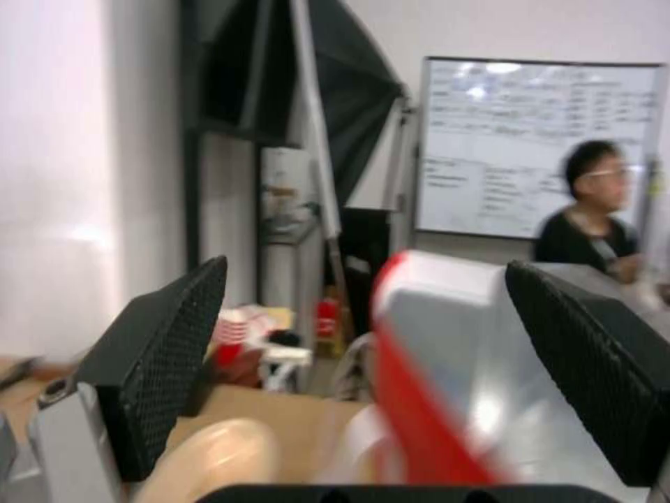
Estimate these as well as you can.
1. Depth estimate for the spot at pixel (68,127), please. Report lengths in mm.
672mm
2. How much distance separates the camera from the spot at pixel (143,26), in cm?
74.2cm
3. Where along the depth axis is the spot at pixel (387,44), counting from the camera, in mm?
2549mm
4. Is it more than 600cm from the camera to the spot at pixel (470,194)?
no
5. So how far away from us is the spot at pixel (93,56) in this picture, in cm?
65.1cm
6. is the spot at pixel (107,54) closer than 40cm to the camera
no
